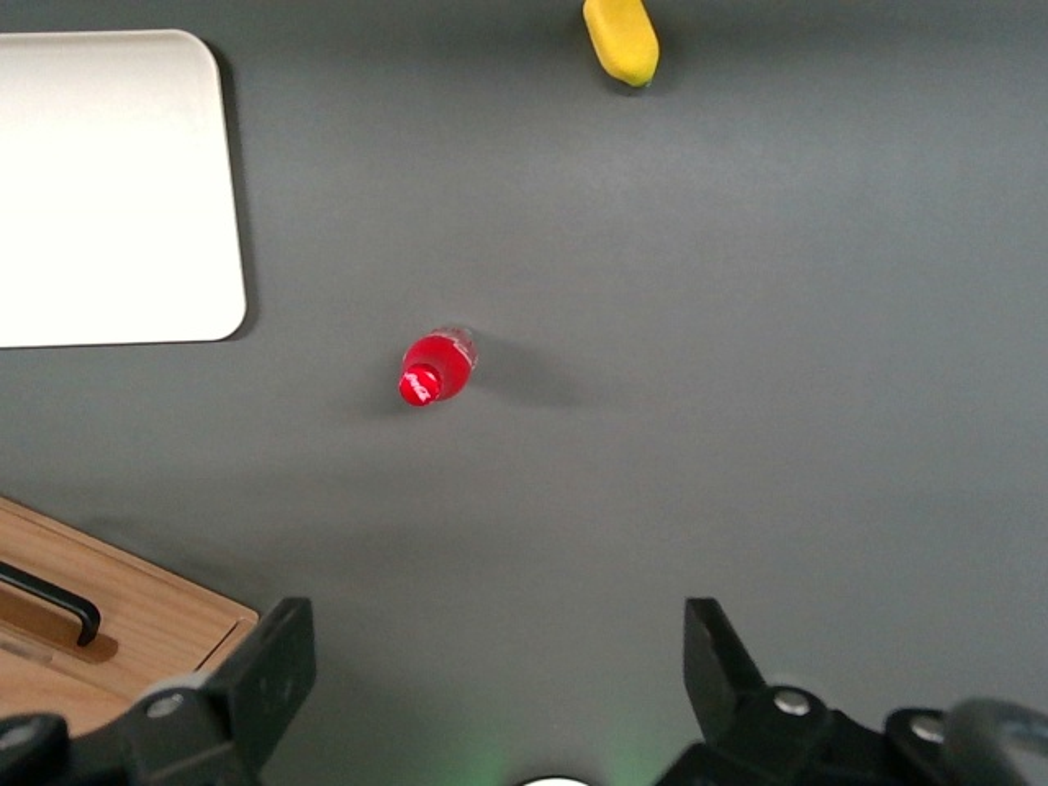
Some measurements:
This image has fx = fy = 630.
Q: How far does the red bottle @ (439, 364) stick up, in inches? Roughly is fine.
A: 7 in
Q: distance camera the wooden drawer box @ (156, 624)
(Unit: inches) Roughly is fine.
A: 23 in
